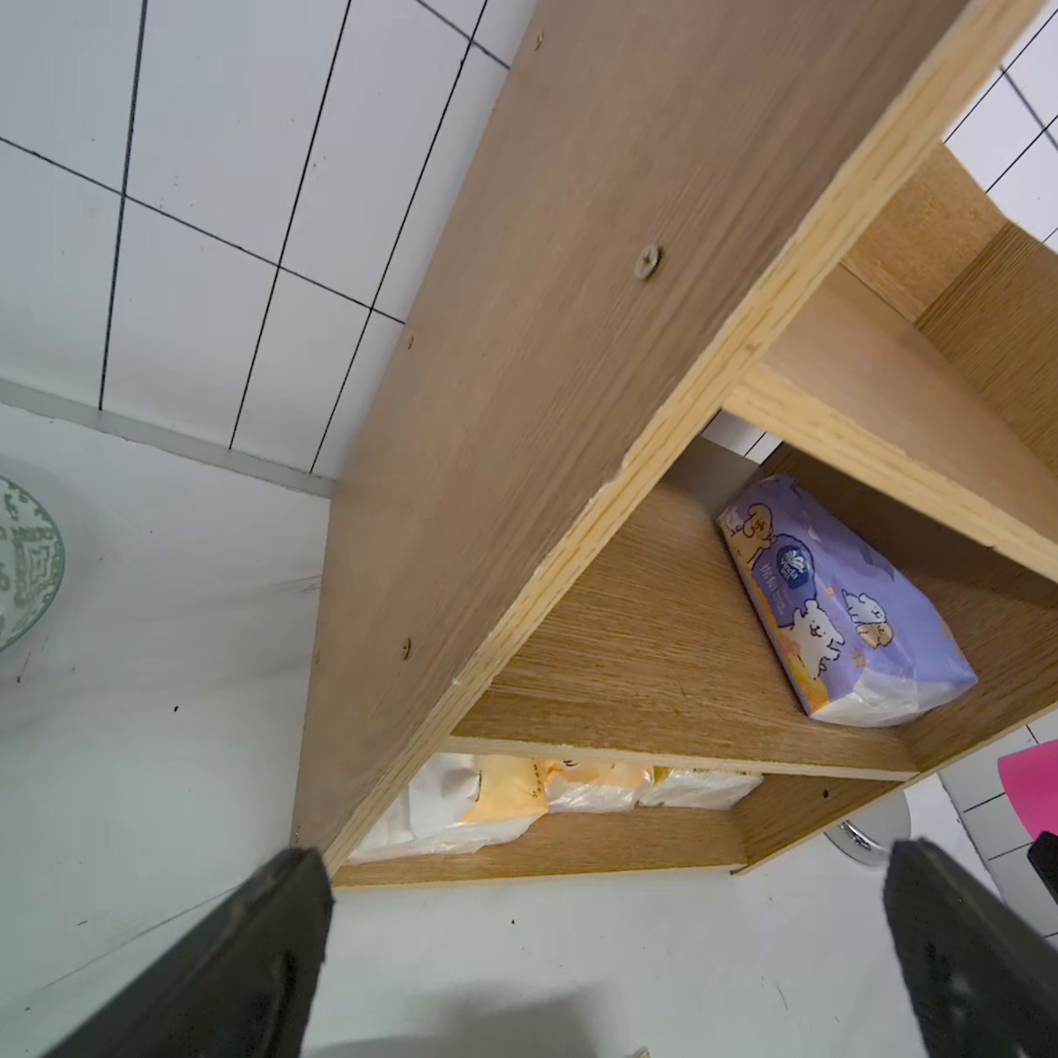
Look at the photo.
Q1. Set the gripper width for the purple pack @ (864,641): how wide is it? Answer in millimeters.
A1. 81 millimeters

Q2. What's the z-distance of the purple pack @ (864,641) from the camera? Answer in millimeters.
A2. 308 millimeters

